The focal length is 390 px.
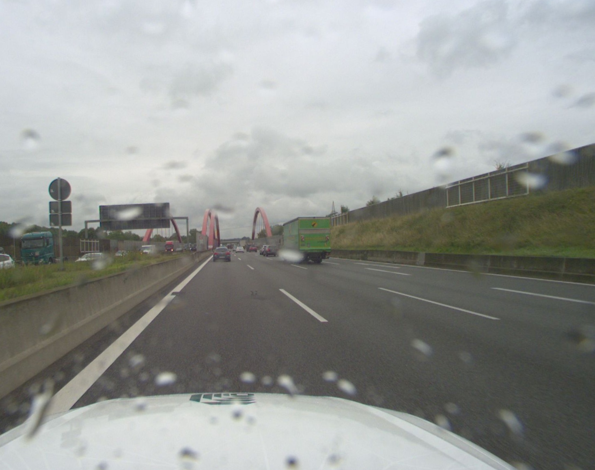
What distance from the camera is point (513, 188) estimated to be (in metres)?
35.0

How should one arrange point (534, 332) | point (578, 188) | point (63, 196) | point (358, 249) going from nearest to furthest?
1. point (534, 332)
2. point (63, 196)
3. point (578, 188)
4. point (358, 249)

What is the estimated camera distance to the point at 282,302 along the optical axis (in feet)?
34.6

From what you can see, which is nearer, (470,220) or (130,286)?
(130,286)

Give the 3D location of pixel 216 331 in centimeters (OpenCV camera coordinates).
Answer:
(-148, 168, 679)

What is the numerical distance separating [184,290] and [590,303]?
1120 cm

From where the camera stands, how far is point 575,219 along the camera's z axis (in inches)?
965

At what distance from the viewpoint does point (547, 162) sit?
31818mm

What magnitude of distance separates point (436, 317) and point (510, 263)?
14965mm

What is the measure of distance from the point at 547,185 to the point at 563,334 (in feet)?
91.7

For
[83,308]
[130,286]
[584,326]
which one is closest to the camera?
[83,308]

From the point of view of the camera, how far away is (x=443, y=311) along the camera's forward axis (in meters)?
9.76

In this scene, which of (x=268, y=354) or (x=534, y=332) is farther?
(x=534, y=332)

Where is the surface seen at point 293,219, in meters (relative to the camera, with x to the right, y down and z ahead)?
(-0.69, -1.27, 34.41)

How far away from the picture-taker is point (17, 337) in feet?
13.0

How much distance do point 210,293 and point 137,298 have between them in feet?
9.42

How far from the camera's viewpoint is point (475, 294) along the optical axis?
42.1 feet

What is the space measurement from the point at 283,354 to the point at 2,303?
3.64m

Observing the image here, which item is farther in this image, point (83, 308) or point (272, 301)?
point (272, 301)

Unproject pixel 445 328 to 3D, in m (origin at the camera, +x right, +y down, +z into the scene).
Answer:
(2.52, 1.66, 7.76)

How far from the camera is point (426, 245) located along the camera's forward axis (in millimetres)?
35765

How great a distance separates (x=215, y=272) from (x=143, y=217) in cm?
5691

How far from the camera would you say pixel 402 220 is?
48.0 m
